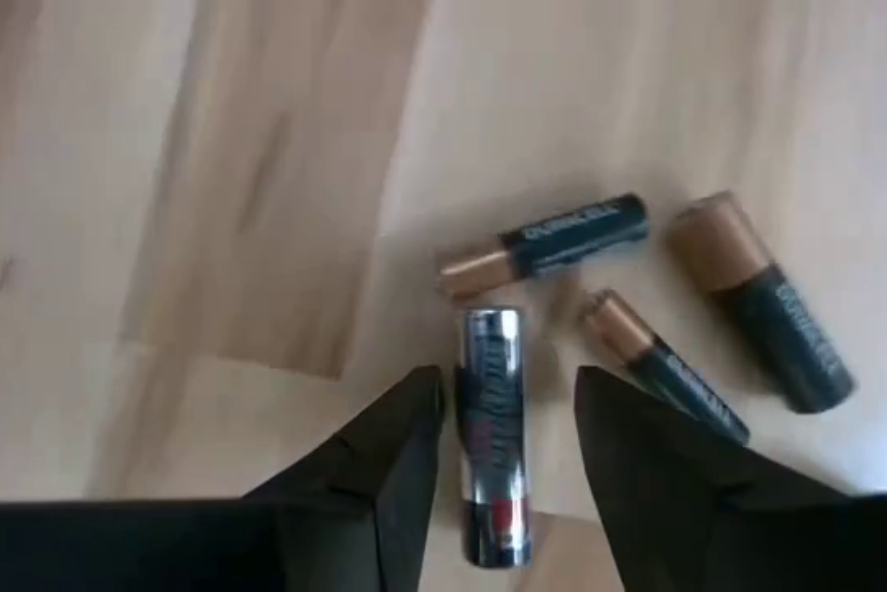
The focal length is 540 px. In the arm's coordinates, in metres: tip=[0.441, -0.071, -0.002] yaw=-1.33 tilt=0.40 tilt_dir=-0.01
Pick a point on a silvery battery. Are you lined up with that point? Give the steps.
Silvery battery: at (491, 393)
Spot straight below the gripper: (514, 387)
Gap right in the image ~ -0.005 m
Gap up in the image ~ -0.001 m
Image right, in the arm's axes = (cos(yaw), sin(yaw)) = (cos(-1.33), sin(-1.33)) = (0.238, -0.971)
Image up, in the arm's axes = (-sin(yaw), cos(yaw)) = (0.971, 0.238)
Move = gap right * image right + gap up * image up = -0.005 * (0.238, -0.971) + (-0.001) * (0.971, 0.238) = (-0.002, 0.005) m
Goal = tip + move = (0.441, -0.071) + (-0.002, 0.005) = (0.439, -0.066) m
Length of the move = sqrt((-0.002)**2 + 0.005**2) = 0.005 m
Lined up (within 0.02 m)? 0.005 < 0.02, so yes
